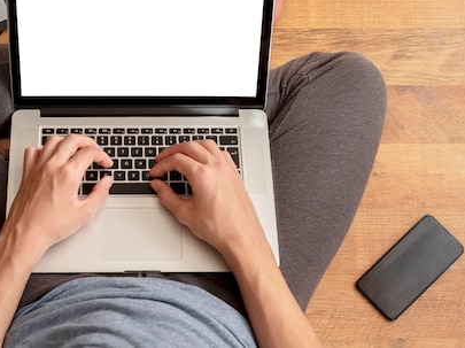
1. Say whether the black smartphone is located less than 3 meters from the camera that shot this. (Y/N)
Y.
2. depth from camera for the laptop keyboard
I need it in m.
1.41 meters.
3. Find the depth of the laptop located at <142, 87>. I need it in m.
1.42 meters.
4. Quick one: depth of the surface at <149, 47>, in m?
1.40 meters.
